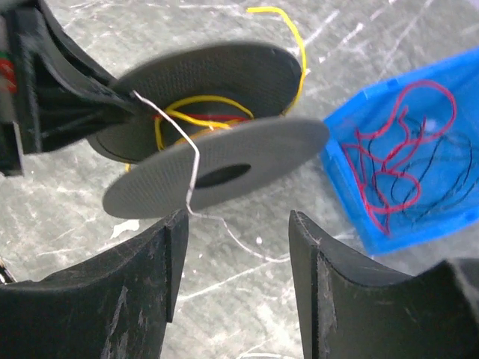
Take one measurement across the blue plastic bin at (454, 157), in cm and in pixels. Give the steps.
Physical span ≈ 15.2 cm
Edge pixels: (423, 68), (477, 220)
Span in pixels = √((477 − 423)² + (220 − 68)²) = 161 px
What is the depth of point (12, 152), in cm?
18.2
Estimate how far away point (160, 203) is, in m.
0.25
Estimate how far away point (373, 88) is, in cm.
30.9
